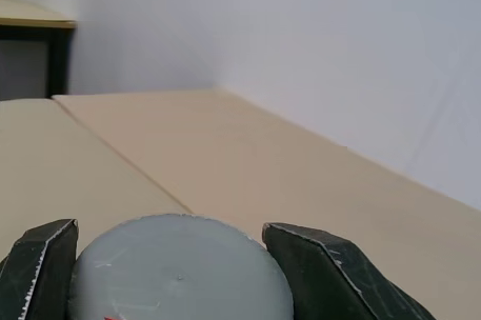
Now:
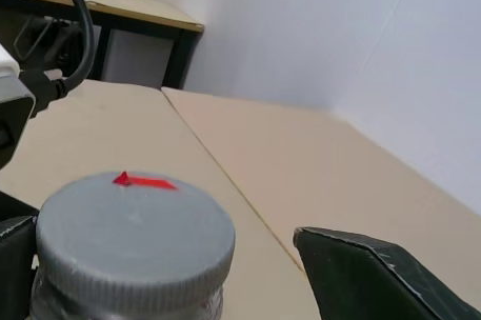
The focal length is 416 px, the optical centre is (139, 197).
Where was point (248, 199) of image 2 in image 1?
[175, 195]
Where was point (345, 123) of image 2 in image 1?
[233, 97]
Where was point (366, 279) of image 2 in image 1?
on the gripper
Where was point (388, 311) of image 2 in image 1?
on the gripper
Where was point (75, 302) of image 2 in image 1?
on the gripper
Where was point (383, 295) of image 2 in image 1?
on the gripper
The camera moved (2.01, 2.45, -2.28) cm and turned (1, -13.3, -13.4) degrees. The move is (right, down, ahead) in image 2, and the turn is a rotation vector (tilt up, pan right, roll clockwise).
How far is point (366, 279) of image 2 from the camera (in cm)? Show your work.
Same point in image 1: it moves with the camera, so can't triangulate
Estimated depth ≈ 7.6 cm
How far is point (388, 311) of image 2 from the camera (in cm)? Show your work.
Same point in image 1: it moves with the camera, so can't triangulate
Estimated depth ≈ 7.0 cm
